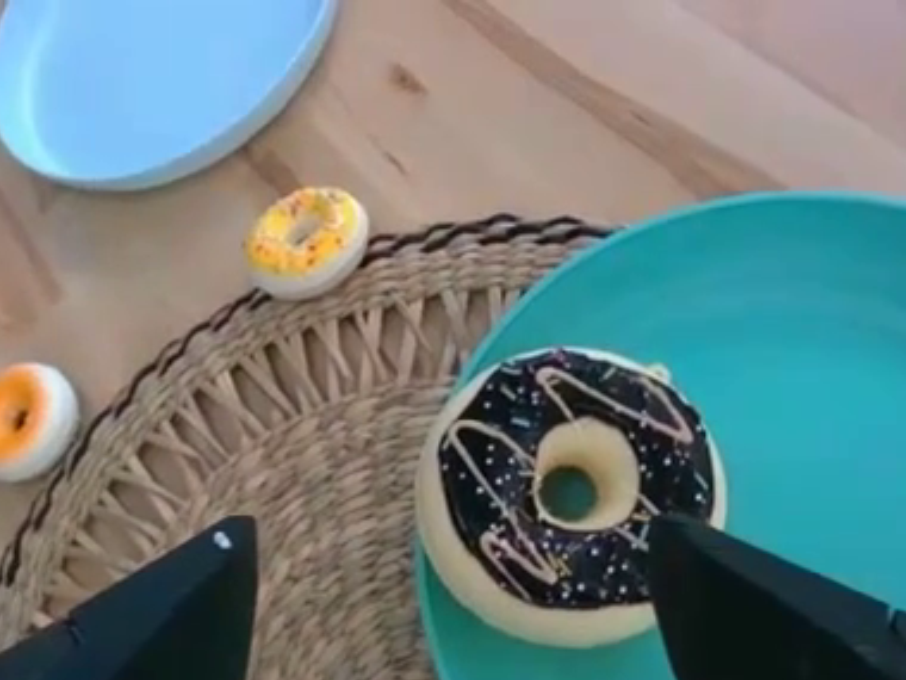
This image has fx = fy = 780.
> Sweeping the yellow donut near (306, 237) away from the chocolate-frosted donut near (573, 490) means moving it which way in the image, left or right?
Left.
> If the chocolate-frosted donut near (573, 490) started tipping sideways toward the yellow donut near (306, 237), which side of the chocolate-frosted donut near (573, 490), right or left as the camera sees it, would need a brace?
Left.
